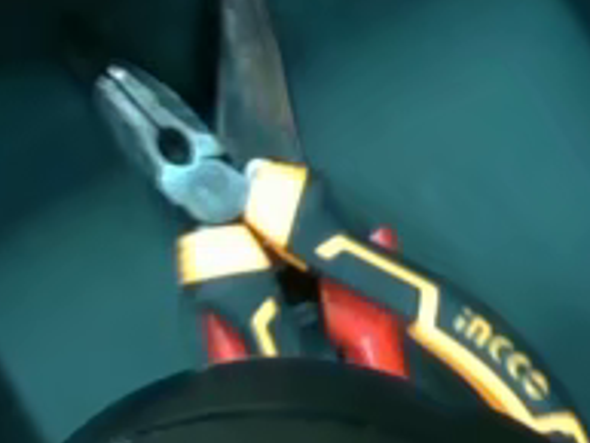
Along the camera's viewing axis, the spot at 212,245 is 224 mm out.
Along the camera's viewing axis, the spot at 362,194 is 261 mm out.
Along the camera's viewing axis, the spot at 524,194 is 261 mm out.
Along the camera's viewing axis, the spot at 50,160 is 259 mm out.
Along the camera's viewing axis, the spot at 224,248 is 224 mm out.
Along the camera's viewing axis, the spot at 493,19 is 263 mm out.
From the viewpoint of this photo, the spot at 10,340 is 257 mm away.
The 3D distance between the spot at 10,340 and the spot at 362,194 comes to 99 mm.
